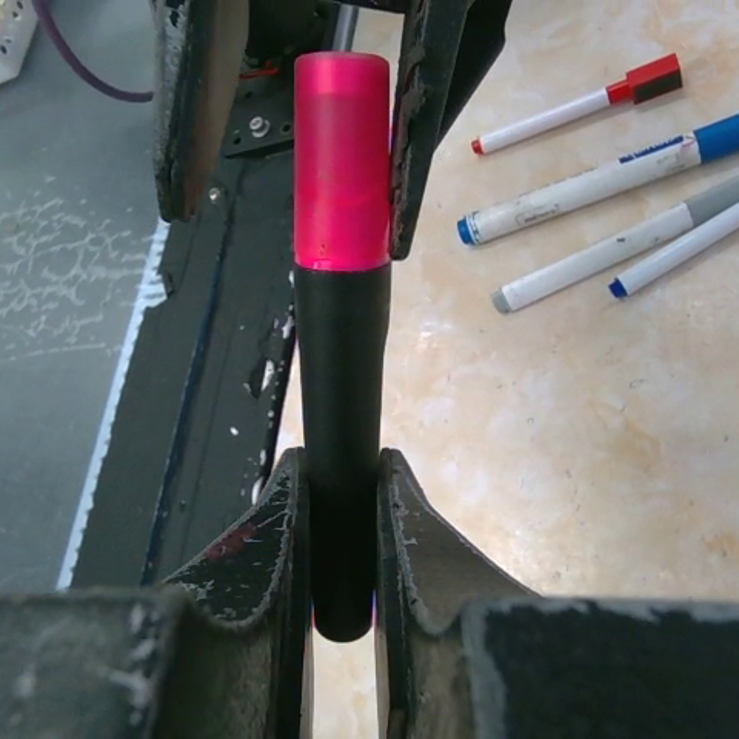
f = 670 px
Question: Whats the length of the pink cap at 342,80
[m]
Answer: I'd put the pink cap at 342,80 at 0.031 metres.

Question: What's the range from the camera to the pink cap at 342,80? [m]
Answer: 0.096 metres or so.

Question: Hey, how wide's the pink cap at 342,80? [m]
Answer: My estimate is 0.014 metres.

